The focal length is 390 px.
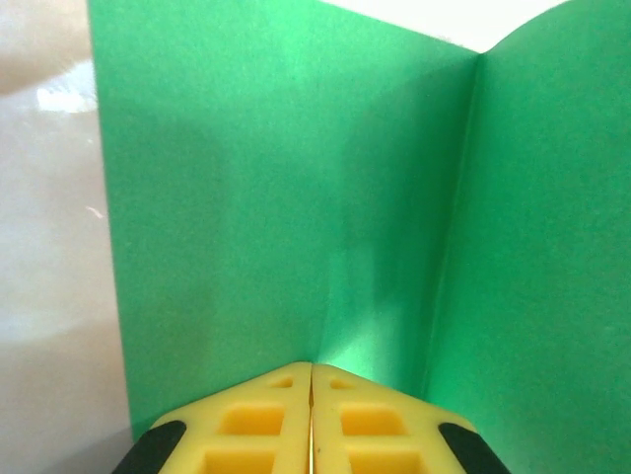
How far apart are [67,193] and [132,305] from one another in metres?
0.02

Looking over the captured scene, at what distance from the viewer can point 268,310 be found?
0.07 meters

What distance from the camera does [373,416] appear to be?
0.07 meters

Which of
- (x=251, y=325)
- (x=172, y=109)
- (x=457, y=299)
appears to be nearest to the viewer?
(x=172, y=109)

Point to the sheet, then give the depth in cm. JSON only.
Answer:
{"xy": [285, 197], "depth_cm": 6.9}

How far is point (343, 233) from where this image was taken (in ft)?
0.26

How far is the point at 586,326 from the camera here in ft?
0.21

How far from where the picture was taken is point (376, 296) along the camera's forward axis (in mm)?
91

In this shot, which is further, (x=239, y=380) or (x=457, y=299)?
(x=457, y=299)

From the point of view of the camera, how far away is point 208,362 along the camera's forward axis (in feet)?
0.22

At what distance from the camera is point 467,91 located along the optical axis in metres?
0.09

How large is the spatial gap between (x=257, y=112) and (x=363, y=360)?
6.4cm

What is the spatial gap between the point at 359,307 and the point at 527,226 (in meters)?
0.04

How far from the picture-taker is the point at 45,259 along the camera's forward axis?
0.159 feet

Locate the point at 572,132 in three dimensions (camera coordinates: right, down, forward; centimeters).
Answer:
(4.4, -1.8, 6.5)

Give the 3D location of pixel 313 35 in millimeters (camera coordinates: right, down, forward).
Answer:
(1, -33, 61)

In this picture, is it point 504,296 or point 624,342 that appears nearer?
point 624,342

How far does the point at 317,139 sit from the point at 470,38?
5.7 cm
